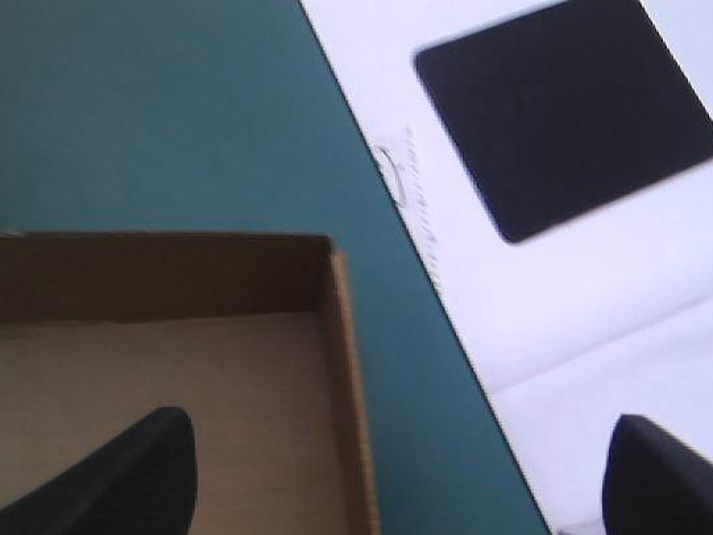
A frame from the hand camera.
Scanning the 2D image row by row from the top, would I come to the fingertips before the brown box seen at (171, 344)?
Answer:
no
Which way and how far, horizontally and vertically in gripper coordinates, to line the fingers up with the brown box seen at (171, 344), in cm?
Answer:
left by 11.8 cm, then down by 7.6 cm
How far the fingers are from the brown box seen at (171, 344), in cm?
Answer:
24.8 cm
